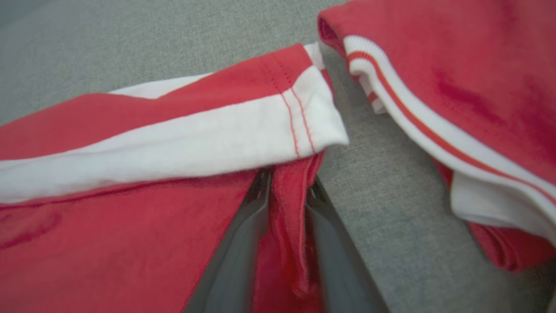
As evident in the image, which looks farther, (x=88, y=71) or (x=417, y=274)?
(x=88, y=71)

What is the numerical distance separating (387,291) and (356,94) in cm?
8.4

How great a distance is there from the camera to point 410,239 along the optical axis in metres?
0.083

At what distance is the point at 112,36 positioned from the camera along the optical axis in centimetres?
13.8

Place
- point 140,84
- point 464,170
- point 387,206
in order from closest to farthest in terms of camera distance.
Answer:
point 464,170 → point 387,206 → point 140,84

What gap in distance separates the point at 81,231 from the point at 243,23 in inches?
5.42

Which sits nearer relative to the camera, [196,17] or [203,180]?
[203,180]

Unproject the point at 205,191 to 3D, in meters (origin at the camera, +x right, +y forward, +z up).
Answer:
(-0.031, 0.094, -0.016)

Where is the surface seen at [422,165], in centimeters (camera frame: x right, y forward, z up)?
(6.2, 8.9, -0.4)

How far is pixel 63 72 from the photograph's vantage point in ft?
0.440

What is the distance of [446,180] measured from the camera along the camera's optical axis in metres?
0.083

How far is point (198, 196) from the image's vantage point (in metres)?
0.094

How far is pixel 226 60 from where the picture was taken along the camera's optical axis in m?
0.117

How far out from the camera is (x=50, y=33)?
0.151 meters

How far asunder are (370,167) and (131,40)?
0.161 meters

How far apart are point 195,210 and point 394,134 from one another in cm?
9.3

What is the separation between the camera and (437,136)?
0.067m

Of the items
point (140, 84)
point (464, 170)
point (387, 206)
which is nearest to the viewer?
point (464, 170)

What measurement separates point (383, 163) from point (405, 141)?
0.014 meters

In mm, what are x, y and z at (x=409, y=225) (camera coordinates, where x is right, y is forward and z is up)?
(53, 84, -28)

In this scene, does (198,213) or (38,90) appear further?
(38,90)

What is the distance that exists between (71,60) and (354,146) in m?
0.188

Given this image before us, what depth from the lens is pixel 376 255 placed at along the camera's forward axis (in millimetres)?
83
